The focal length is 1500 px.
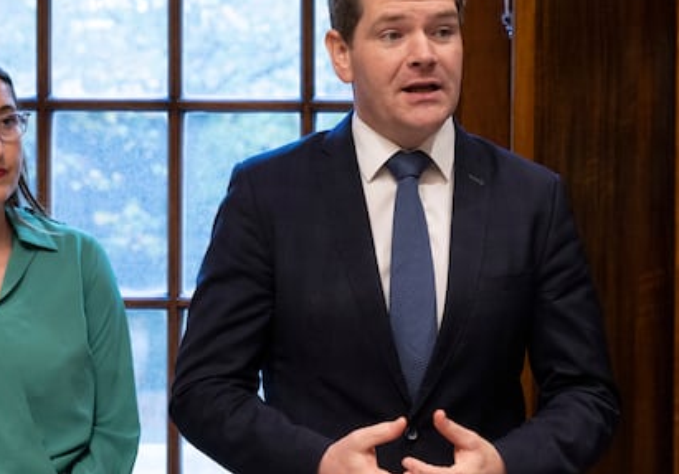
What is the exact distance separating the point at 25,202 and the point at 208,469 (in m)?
0.84

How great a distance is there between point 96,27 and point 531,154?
1.01m

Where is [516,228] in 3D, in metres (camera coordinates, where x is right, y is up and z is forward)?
(0.27, 0.01, 2.31)

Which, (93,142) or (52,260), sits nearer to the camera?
(52,260)

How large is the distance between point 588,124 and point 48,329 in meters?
1.14

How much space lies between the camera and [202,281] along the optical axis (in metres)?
2.33

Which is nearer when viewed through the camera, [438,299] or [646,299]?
[438,299]

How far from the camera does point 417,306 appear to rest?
226 centimetres

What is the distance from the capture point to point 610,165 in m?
2.99

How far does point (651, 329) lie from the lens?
2992mm

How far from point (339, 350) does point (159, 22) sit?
4.19 ft

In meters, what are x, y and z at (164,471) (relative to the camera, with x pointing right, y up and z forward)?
(-0.38, -0.51, 3.30)

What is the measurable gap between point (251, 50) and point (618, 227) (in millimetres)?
885

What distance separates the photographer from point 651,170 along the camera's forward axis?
2.99 m

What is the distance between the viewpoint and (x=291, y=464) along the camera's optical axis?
7.04ft

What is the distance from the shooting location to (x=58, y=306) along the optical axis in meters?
2.58

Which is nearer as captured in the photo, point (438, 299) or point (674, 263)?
point (438, 299)

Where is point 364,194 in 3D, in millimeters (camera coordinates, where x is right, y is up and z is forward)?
(39, 67, 2341)

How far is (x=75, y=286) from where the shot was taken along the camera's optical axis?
103 inches

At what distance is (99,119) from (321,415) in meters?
1.26

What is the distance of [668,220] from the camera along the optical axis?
9.80 feet
